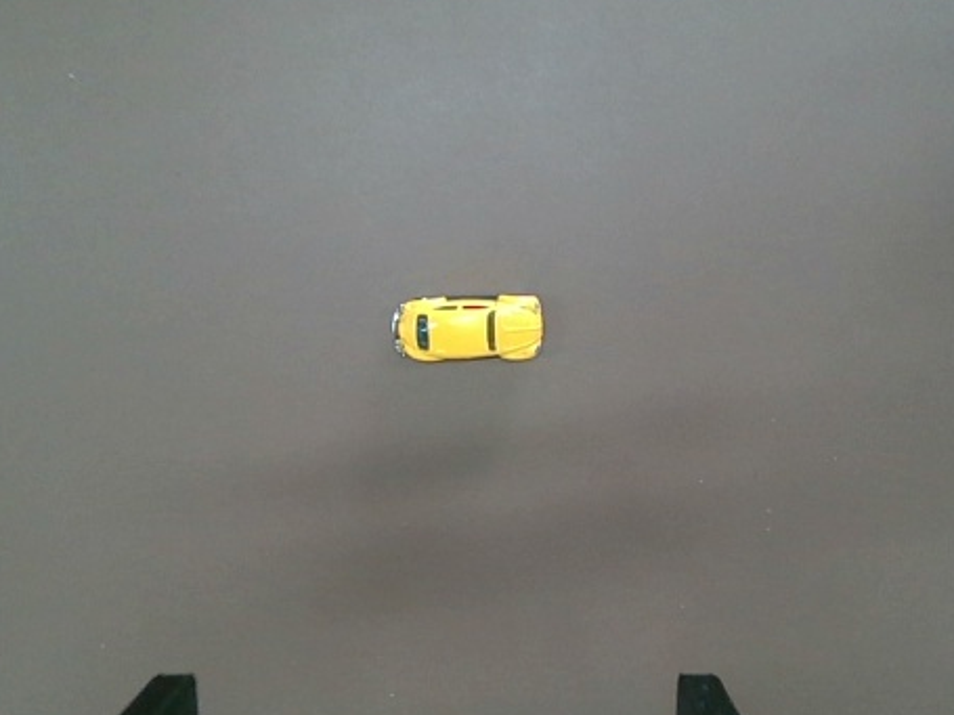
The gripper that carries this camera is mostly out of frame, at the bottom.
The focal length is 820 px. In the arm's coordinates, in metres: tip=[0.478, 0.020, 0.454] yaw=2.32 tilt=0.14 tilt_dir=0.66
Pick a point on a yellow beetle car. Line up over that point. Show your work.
Yellow beetle car: pixel (453, 328)
Going straight down, the gripper lands at: (482, 334)
Error right in the picture ≈ -0.020 m
Error up in the picture ≈ 0.005 m
Picture right, in the arm's axes = (cos(yaw), sin(yaw)) = (cos(2.32), sin(2.32)) = (-0.681, 0.732)
Picture up, in the arm's axes = (-sin(yaw), cos(yaw)) = (-0.732, -0.681)
Move = error right × picture right + error up × picture up = -0.020 × (-0.681, 0.732) + 0.005 × (-0.732, -0.681) = (0.010, -0.018) m
Goal = tip + move = (0.478, 0.020) + (0.010, -0.018) = (0.488, 0.002) m
Length of the move = √(0.010² + (-0.018)²) = 0.021 m
Lined up before the move (within 0.02 m)? 0.021 ≥ 0.02, so no
